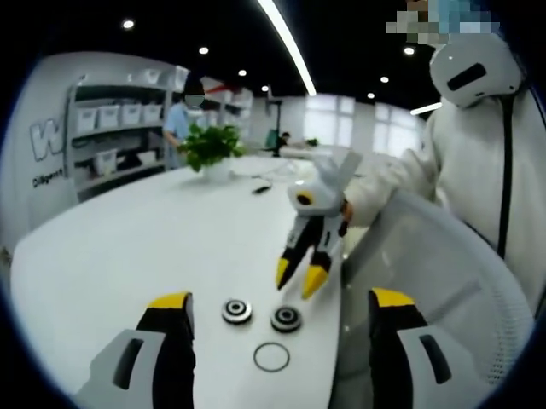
| point-to-point distance the spot at (324,128)–the spot at (270,269) (metres) | 4.98 |
| distance camera to the spot at (209,187) (metres) | 0.81 |
| the spot at (363,138) observed depth (metres) | 4.28 |
| distance camera to the spot at (166,307) (metres) | 0.08 |
| the spot at (324,128) depth value (metres) | 4.53 |
| the spot at (278,113) vs the spot at (270,269) nearer | spot at (270,269) |
| sensor-to-spot at (251,135) distance (metres) | 4.81 |
| the spot at (209,187) to the spot at (251,135) dist (metres) | 4.49 |
